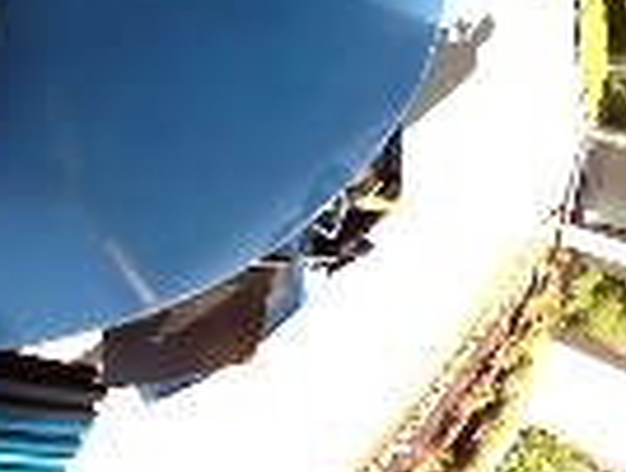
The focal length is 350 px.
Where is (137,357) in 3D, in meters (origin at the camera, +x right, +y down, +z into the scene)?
(-0.301, 0.230, 0.574)

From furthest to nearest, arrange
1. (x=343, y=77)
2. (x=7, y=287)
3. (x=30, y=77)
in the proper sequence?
(x=343, y=77)
(x=7, y=287)
(x=30, y=77)

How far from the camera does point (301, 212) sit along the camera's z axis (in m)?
0.328

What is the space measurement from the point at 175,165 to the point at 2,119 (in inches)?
4.48

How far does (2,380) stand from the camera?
0.205 metres

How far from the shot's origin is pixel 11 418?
21.9 cm

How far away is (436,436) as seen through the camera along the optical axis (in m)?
5.021

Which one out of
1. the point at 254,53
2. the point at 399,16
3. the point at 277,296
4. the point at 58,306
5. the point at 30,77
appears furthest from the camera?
the point at 277,296

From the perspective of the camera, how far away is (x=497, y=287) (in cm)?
538.7

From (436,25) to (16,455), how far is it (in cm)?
69.5

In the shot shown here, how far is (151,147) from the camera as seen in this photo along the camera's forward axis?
0.663 ft

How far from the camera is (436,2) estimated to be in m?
0.421

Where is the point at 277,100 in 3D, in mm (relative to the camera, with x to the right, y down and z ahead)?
(-23, -105, 267)

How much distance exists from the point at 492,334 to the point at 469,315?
81.7 cm

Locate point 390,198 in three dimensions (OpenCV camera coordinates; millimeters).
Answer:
(287, -130, 1335)

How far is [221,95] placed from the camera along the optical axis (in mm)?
228

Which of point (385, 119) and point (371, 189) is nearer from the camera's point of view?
point (385, 119)

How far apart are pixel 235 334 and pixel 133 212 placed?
1.877 ft

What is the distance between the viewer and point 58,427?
0.841 feet

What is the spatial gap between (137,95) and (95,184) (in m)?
0.061

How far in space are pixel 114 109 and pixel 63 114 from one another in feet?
0.104

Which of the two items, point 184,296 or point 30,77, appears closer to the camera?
point 30,77

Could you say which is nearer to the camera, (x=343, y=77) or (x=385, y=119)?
(x=343, y=77)
